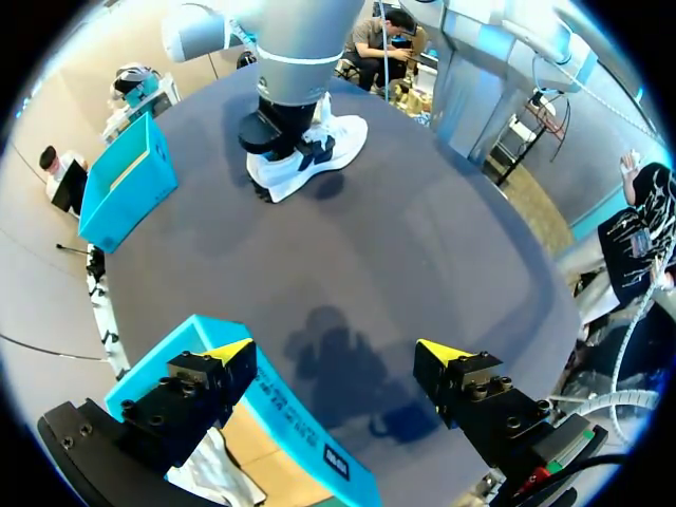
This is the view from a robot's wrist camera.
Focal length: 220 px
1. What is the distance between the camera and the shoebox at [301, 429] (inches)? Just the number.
8.9
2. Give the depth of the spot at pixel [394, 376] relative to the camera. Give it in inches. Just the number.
12.5
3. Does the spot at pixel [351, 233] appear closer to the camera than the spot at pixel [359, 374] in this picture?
Nope.
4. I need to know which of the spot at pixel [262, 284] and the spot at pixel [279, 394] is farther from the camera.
spot at pixel [262, 284]
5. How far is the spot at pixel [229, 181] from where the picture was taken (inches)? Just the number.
17.8
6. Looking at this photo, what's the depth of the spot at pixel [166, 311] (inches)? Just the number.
13.8
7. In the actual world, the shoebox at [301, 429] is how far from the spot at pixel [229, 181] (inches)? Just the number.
19.8
